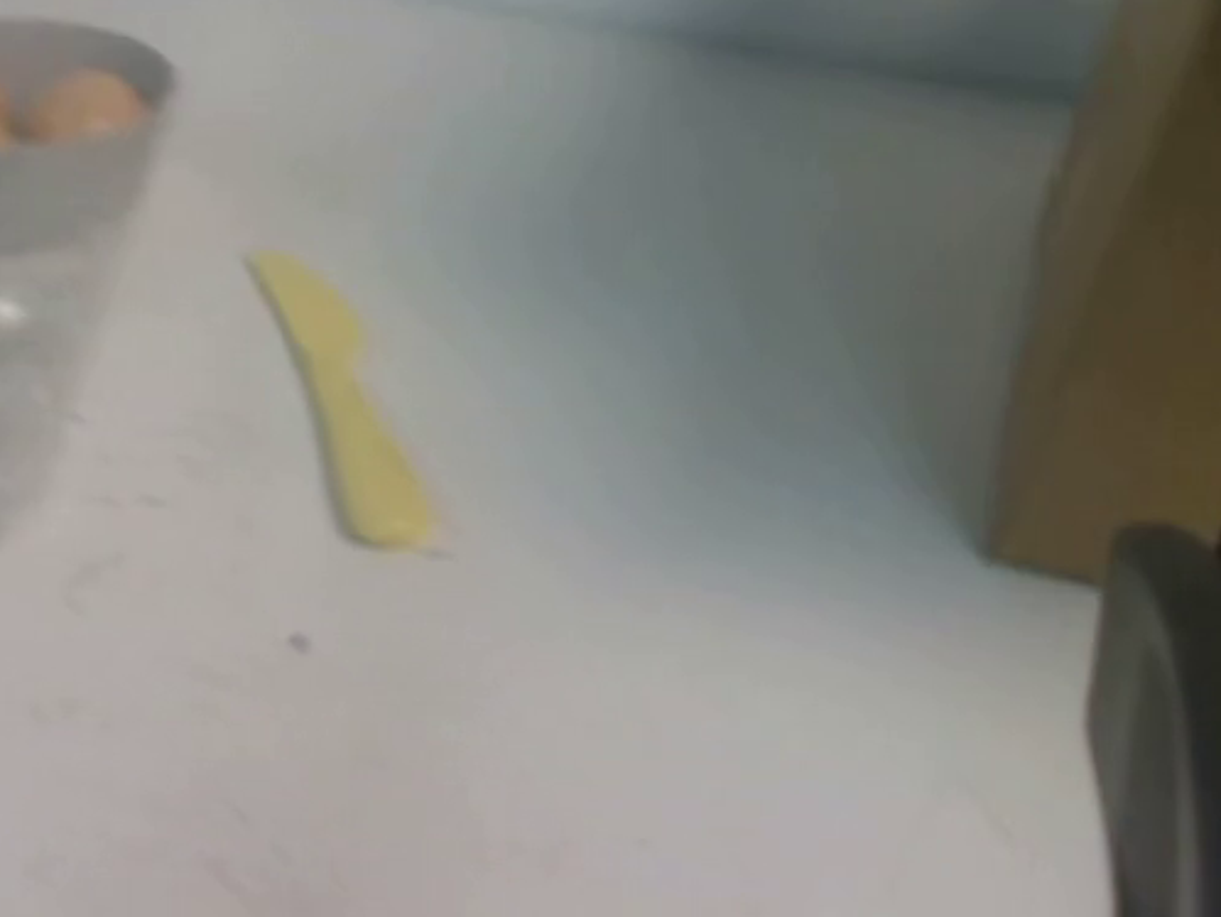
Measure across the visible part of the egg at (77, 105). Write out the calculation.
Real size ≈ 3.8 cm
Endpoints: (29, 115), (135, 94)
Apparent size = √((135 - 29)² + (115 - 94)²) = 108 px
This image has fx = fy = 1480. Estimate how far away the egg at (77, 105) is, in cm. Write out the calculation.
Depth = focal length × real size / apparent size = 1480 × 3.8 / 108 = 52.1 cm
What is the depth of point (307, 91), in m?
0.671
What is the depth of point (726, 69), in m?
0.747
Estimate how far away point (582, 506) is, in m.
0.429
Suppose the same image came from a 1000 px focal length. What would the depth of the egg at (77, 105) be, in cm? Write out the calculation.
Depth = focal length × real size / apparent size = 1000 × 3.8 / 108 = 35.2 cm
